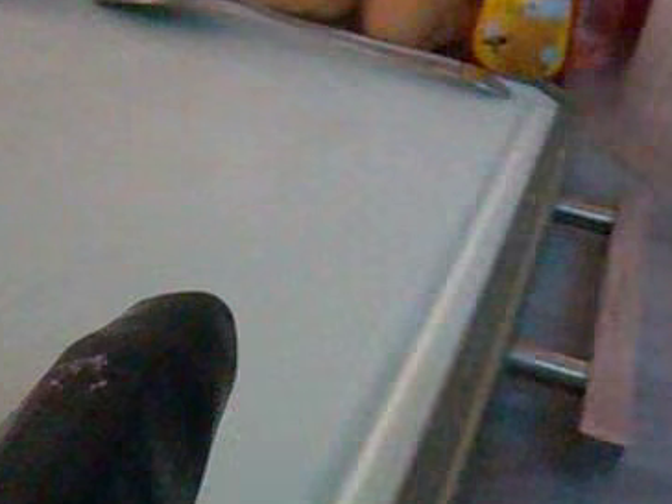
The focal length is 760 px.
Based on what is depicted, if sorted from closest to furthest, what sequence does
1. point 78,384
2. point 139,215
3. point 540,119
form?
point 78,384 → point 139,215 → point 540,119

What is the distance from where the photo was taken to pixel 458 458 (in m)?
0.15

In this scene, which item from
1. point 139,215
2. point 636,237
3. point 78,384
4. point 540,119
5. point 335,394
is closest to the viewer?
point 78,384

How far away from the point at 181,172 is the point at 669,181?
7.77 inches

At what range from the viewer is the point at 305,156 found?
0.26 meters

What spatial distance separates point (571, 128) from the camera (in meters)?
0.31

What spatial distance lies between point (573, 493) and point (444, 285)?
6.4 centimetres

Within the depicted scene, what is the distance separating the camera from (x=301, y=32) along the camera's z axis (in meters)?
0.35

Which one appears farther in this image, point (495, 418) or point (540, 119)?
point (540, 119)

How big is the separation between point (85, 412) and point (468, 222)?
0.578 ft

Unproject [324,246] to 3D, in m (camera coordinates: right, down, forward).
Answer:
(-0.003, -0.001, 0.213)

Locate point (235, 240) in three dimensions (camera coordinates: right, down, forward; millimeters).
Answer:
(-27, -3, 211)

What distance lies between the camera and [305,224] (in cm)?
22.1

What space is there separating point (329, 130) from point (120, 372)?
0.21 metres

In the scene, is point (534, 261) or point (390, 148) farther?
point (390, 148)

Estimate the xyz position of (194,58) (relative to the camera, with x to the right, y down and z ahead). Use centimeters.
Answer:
(-5.6, -7.7, 31.4)

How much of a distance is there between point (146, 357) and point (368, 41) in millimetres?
288

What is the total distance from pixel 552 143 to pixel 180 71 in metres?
0.15

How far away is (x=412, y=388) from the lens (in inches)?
6.64

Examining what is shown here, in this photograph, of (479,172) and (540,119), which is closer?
(479,172)

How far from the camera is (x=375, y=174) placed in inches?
9.89

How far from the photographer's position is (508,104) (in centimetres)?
31.5

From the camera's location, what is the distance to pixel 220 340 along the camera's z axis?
3.83 inches
